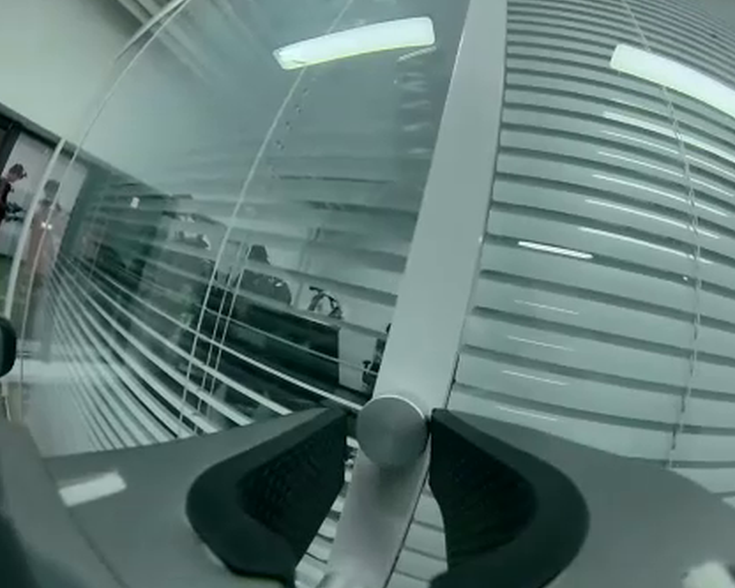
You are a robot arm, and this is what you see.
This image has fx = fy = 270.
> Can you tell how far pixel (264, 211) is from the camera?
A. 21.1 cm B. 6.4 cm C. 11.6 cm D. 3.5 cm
A. 21.1 cm
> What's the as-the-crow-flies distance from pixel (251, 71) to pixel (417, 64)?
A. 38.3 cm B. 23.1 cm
B. 23.1 cm
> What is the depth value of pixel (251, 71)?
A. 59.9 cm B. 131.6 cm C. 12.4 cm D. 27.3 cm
D. 27.3 cm
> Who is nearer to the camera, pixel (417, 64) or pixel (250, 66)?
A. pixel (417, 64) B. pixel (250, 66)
A. pixel (417, 64)
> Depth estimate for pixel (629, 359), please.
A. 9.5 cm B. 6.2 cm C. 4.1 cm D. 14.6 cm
A. 9.5 cm
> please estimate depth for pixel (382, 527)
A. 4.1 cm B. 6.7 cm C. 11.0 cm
C. 11.0 cm
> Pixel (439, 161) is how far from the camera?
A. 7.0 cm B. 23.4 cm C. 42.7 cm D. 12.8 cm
D. 12.8 cm
